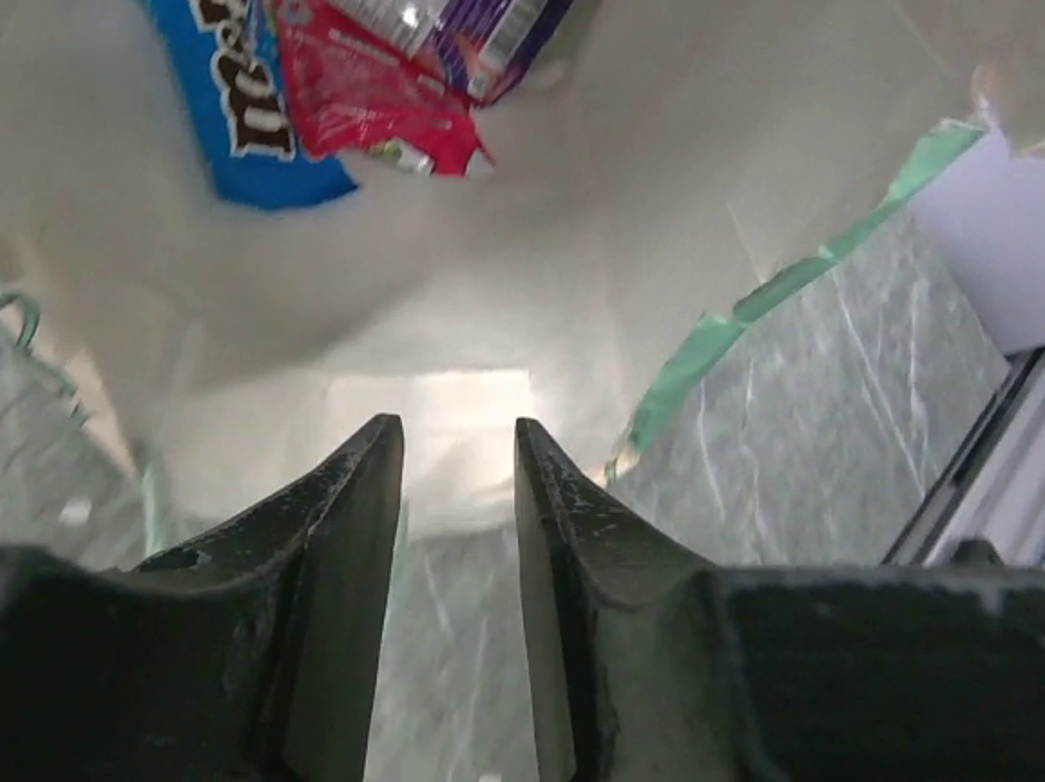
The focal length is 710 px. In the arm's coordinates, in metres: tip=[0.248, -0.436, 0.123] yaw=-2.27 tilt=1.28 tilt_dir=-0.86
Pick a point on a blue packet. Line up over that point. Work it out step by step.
Blue packet: pixel (236, 129)
Going straight down, the gripper lands at: (340, 512)
Error right in the image ≈ -0.054 m
Error up in the image ≈ 0.134 m
Image right, in the arm's axes = (cos(yaw), sin(yaw)) = (cos(-2.27), sin(-2.27)) = (-0.644, -0.765)
Image up, in the arm's axes = (-sin(yaw), cos(yaw)) = (0.765, -0.644)
Move = error right × image right + error up × image up = -0.054 × (-0.644, -0.765) + 0.134 × (0.765, -0.644) = (0.137, -0.045) m
Target = tip + move = (0.248, -0.436) + (0.137, -0.045) = (0.385, -0.481) m
Length of the move = √(0.137² + (-0.045)²) = 0.144 m
Lined up to begin with (within 0.02 m)? 0.144 ≥ 0.02, so no
